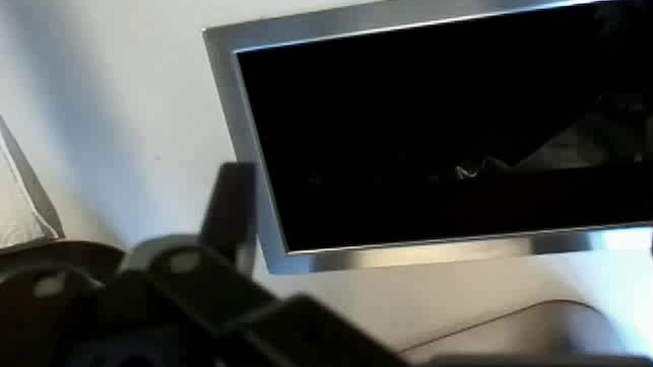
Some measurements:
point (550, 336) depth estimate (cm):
49
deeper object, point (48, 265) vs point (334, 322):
point (48, 265)
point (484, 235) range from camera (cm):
48
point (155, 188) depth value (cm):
50
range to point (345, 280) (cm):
52
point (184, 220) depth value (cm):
51
